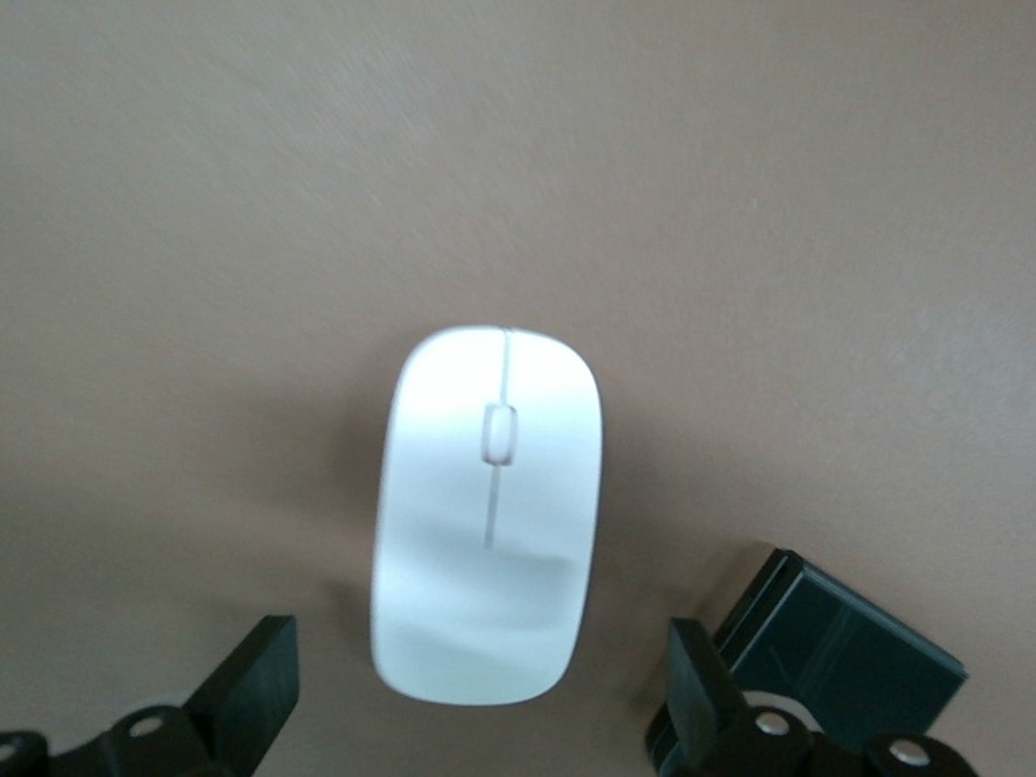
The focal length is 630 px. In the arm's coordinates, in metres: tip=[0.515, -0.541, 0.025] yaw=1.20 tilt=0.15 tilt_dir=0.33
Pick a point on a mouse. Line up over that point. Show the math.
Mouse: pixel (491, 513)
Spot straight below the gripper: (481, 600)
Error right in the picture ≈ 0.004 m
Error up in the picture ≈ 0.026 m
Picture right, in the arm's axes = (cos(yaw), sin(yaw)) = (cos(1.20), sin(1.20)) = (0.362, 0.932)
Picture up, in the arm's axes = (-sin(yaw), cos(yaw)) = (-0.932, 0.362)
Move = error right × picture right + error up × picture up = 0.004 × (0.362, 0.932) + 0.026 × (-0.932, 0.362) = (-0.023, 0.013) m
Target = tip + move = (0.515, -0.541) + (-0.023, 0.013) = (0.492, -0.528) m
Distance to move = √((-0.023)² + 0.013²) = 0.026 m
Already lined up (within 0.02 m)? 0.026 ≥ 0.02, so no
